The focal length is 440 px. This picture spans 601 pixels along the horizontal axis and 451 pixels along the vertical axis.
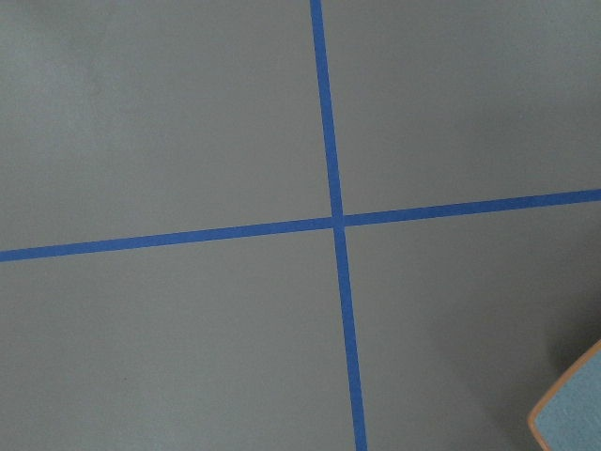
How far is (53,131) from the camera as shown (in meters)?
0.42

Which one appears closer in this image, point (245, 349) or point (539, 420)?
point (539, 420)

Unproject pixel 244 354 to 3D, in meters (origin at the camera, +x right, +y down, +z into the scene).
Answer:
(-0.050, 0.115, 0.393)

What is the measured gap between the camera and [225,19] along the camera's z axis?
0.41m

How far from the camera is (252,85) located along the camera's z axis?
15.94 inches

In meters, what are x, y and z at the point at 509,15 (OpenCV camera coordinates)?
(0.187, -0.189, 0.388)

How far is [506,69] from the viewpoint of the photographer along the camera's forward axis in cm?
38.6

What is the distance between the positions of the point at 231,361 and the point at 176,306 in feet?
0.23

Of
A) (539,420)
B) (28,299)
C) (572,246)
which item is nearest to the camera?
(539,420)

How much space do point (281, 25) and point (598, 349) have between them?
372mm

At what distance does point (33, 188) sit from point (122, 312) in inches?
5.86

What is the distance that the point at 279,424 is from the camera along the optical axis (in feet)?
1.27

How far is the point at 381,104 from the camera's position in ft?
1.29

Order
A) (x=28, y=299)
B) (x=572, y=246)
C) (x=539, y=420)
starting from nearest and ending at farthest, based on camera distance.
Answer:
(x=539, y=420)
(x=572, y=246)
(x=28, y=299)

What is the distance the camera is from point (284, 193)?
15.64 inches

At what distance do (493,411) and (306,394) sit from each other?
0.528 ft

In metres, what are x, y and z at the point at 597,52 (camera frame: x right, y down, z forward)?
(0.261, -0.154, 0.380)

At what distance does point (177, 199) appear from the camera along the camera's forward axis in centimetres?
40.6

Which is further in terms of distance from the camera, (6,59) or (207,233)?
(6,59)

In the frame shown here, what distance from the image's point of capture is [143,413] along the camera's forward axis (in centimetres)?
39.8

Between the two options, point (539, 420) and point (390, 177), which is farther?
point (390, 177)

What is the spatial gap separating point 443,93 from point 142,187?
0.948 feet

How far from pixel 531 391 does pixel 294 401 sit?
20.4 cm
